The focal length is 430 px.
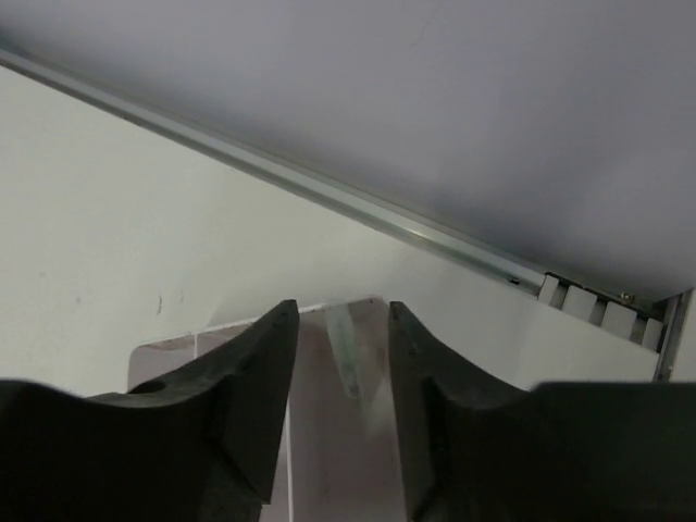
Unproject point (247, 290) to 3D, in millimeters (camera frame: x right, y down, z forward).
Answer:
(-81, 24, 315)

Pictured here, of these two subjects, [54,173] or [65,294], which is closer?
[65,294]

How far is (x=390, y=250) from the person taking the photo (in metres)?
0.319

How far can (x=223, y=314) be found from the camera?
310mm

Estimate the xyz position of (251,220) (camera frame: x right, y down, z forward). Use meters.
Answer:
(-0.083, -0.029, 0.333)

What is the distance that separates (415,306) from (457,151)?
4.31 inches

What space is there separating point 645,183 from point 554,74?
8.6 cm

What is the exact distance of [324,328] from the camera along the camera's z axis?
191 mm

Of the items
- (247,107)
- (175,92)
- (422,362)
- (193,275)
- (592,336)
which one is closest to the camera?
(422,362)

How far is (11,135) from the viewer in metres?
0.373

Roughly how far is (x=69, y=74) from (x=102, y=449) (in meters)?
0.489

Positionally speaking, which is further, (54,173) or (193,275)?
(54,173)

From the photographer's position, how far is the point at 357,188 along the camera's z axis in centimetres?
37.7

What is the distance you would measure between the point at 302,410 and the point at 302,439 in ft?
0.042

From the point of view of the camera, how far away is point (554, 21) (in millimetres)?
172

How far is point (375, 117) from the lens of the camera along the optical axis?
0.283 meters

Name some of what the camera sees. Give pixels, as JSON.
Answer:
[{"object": "white tray", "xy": [164, 364]}]

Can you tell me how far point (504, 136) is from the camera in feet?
0.803
